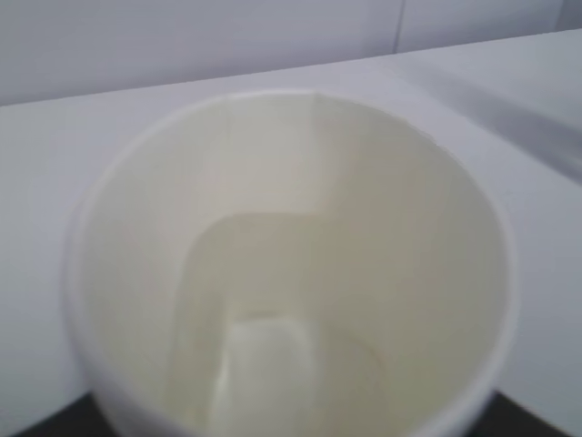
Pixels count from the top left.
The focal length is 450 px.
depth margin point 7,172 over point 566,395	6.9 cm.
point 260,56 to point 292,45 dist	3.0 cm.
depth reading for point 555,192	24.6 cm.
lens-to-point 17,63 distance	26.4 cm.
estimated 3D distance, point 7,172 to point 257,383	15.9 cm.
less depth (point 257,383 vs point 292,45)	Point 257,383.
